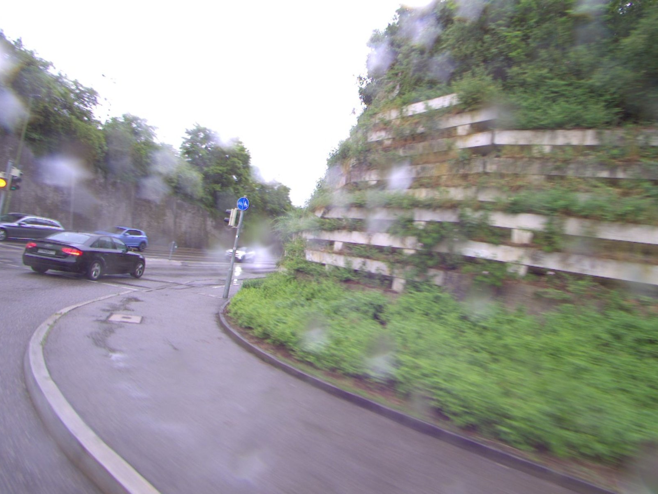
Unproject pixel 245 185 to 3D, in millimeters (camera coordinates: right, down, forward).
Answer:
(-11108, -7942, 55746)

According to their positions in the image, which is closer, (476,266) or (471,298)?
(471,298)

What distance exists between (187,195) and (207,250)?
6.41 m

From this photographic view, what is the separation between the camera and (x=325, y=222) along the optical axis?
10502 millimetres

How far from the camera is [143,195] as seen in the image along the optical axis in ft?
122

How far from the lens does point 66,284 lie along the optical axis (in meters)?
11.4

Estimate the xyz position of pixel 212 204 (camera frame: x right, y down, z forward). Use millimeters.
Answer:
(-13736, -4817, 49271)

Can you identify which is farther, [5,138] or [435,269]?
[5,138]

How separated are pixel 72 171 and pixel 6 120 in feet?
18.2

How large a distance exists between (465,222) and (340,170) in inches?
269

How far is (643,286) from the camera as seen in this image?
18.7 ft

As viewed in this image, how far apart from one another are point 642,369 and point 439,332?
2.42m

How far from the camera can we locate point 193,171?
45223 mm

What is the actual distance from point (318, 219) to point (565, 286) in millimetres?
6352

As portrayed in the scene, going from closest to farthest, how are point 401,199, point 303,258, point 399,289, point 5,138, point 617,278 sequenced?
point 617,278
point 399,289
point 401,199
point 303,258
point 5,138

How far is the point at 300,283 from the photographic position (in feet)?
32.6

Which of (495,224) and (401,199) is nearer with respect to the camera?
(495,224)

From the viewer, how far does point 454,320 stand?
6.14m

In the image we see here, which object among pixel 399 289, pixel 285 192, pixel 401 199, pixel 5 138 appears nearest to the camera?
pixel 399 289

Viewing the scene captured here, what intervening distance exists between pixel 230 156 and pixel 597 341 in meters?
50.8

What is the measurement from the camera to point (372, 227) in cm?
920

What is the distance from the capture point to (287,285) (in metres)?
10.3

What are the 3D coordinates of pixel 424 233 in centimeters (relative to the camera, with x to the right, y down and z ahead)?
(181, -24, 760)
